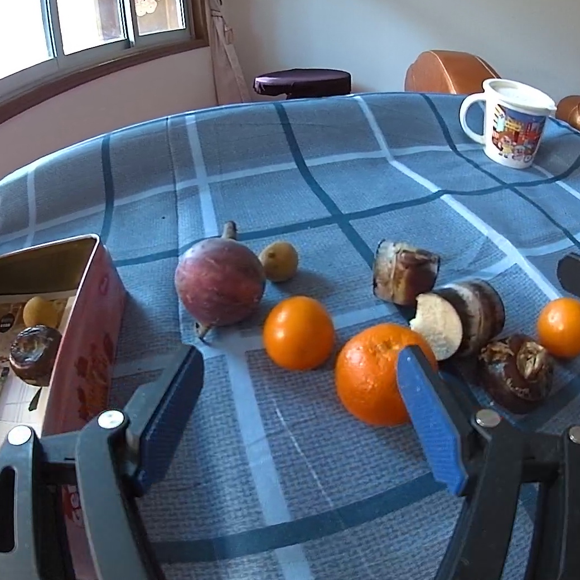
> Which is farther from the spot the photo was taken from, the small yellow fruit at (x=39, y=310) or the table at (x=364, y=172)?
The table.
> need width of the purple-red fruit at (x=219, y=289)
4.7 cm.
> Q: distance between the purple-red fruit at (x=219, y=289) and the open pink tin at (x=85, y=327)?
7.6 cm.
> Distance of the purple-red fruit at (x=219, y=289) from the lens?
16.5 cm.
